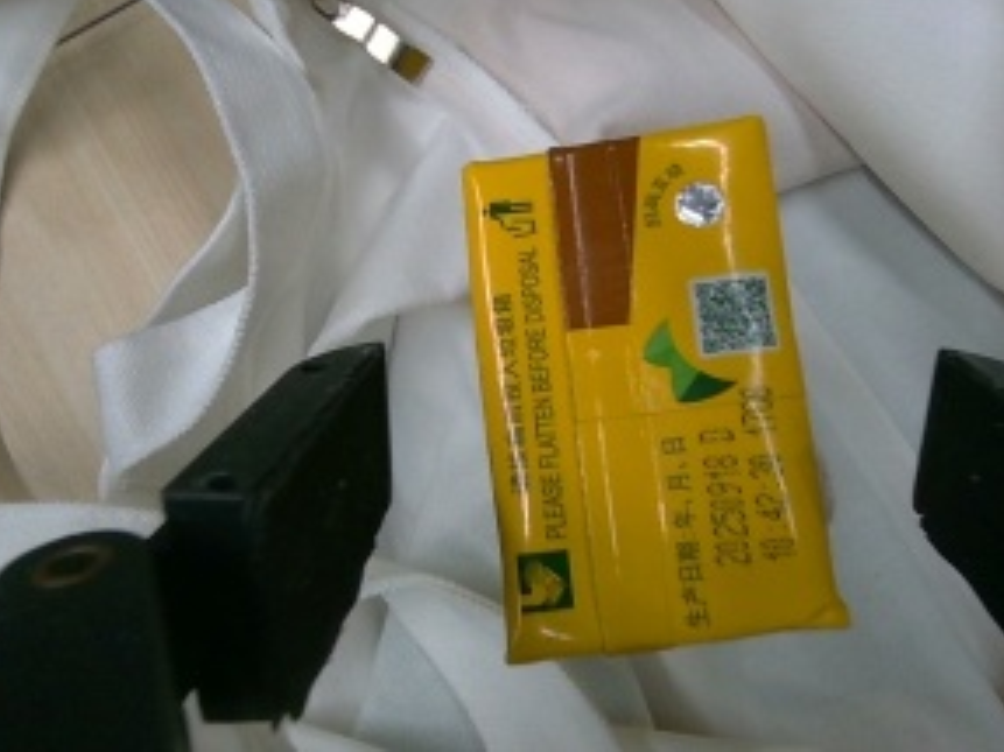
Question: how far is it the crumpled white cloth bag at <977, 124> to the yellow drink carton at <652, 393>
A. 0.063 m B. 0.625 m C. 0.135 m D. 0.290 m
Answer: C. 0.135 m

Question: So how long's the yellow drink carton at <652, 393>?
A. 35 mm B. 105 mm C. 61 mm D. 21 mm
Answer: C. 61 mm

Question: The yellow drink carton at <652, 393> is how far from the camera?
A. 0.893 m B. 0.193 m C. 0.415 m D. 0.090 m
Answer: D. 0.090 m

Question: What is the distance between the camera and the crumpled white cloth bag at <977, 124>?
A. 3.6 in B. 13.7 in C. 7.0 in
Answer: C. 7.0 in

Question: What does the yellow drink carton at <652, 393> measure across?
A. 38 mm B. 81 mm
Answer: A. 38 mm

